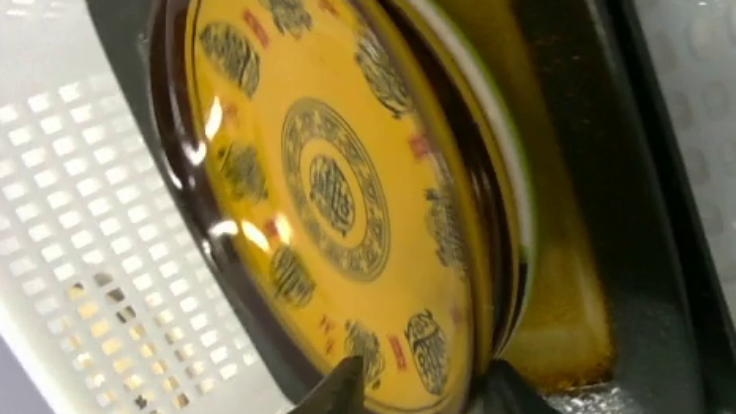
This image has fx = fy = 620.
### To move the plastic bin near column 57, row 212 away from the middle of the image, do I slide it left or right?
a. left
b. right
a. left

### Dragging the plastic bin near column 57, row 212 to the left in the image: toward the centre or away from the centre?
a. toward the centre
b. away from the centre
b. away from the centre

